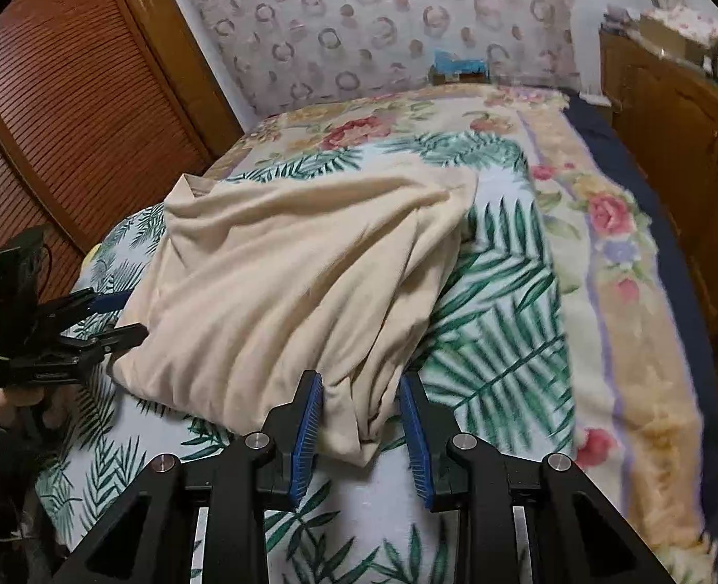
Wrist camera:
The point at x=434, y=94 lies at roughly 1028 millimetres from the camera.
Measured from the camera, the farther of the point at x=570, y=129 and the point at x=511, y=467 is the point at x=570, y=129.
Along the camera's viewing axis, the point at x=265, y=122 is 1241 millimetres out.
